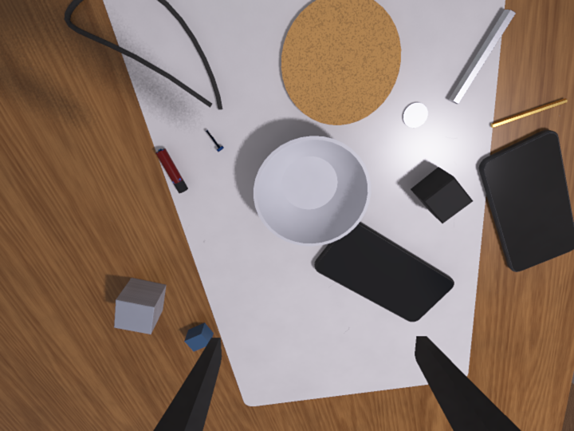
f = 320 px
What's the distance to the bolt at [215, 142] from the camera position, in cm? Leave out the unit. 29.9
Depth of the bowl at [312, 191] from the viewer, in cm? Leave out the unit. 32.1
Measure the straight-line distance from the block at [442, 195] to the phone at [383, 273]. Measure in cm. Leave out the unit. 11.3
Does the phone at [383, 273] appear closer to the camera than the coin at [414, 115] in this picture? no
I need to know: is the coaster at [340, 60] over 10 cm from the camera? yes
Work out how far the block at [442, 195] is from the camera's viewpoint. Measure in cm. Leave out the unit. 29.3
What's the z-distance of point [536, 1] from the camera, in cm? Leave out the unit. 25.9
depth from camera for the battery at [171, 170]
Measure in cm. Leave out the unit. 30.4
